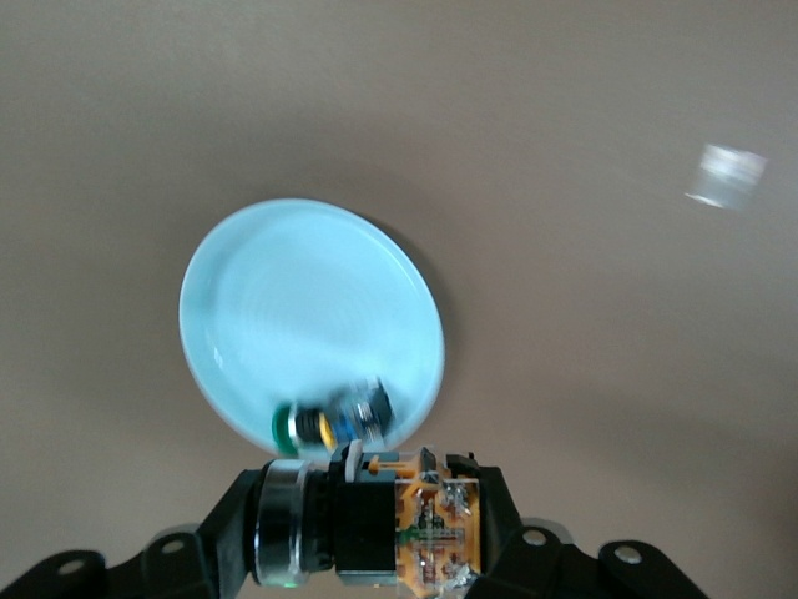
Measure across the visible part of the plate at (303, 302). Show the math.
Real size ≈ 18.3 cm
Edges: (180, 328), (439, 322)
Size in pixels = √((439 - 180)² + (328 - 322)²) = 259 px
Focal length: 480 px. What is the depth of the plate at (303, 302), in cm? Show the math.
Depth = focal length · real size / size in pixels = 480 · 18.3 / 259 = 33.9 cm
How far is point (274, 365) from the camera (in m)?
0.350
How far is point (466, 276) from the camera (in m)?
0.308
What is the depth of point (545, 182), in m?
0.282
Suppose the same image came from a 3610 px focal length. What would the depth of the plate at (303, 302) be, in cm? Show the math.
Depth = focal length · real size / size in pixels = 3610 · 18.3 / 259 = 255.1 cm
